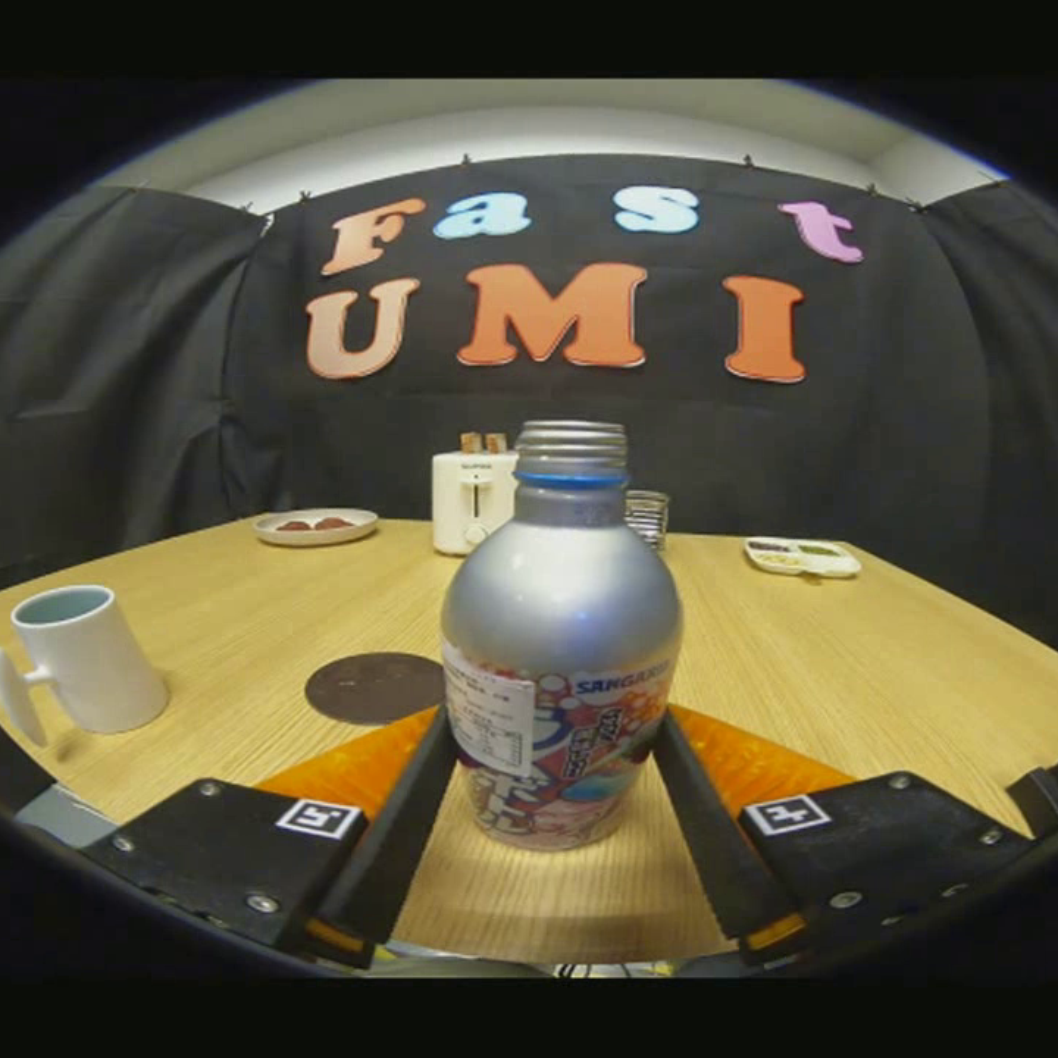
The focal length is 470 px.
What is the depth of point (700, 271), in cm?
81.2
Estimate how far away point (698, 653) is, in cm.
37.0
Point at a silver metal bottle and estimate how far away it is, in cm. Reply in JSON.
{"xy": [562, 616], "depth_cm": 10.7}
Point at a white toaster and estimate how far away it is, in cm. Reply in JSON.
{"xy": [475, 498], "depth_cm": 69.3}
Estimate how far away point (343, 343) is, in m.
1.023
